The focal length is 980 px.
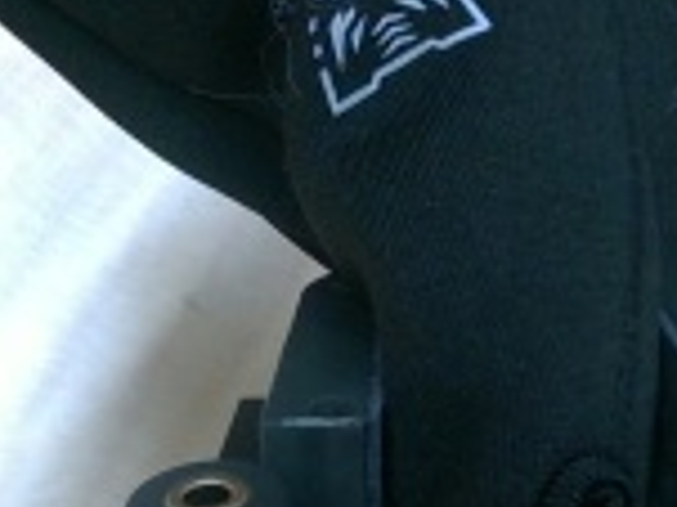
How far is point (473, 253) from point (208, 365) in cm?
11.7

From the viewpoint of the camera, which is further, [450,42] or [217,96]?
[217,96]

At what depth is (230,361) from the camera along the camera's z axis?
7.72 inches

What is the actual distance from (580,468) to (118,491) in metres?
0.121

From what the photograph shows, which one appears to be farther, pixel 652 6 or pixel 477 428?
pixel 652 6

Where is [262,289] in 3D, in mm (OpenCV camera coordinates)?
(-15, 8, 204)

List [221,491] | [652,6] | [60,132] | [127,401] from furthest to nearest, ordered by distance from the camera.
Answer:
[60,132], [127,401], [652,6], [221,491]

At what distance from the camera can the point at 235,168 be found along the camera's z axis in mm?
123

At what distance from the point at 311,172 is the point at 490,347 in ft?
0.081

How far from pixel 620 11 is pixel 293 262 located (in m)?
0.119

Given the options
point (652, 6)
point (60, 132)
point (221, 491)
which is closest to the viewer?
point (221, 491)

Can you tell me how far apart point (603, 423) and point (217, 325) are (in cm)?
12.6

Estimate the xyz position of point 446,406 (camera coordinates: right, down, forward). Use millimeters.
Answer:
(10, 13, 85)

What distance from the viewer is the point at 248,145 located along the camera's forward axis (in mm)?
120

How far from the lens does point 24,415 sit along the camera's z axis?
187 millimetres

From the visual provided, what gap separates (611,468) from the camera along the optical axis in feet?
0.265

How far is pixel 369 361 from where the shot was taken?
91mm

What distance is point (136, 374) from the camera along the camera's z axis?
7.60 inches

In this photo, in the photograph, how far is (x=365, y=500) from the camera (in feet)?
0.267

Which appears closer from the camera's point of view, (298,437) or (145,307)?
(298,437)

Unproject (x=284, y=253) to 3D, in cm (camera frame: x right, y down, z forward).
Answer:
(-1.1, 0.0, 20.9)

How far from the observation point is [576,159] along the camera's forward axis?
0.291 feet
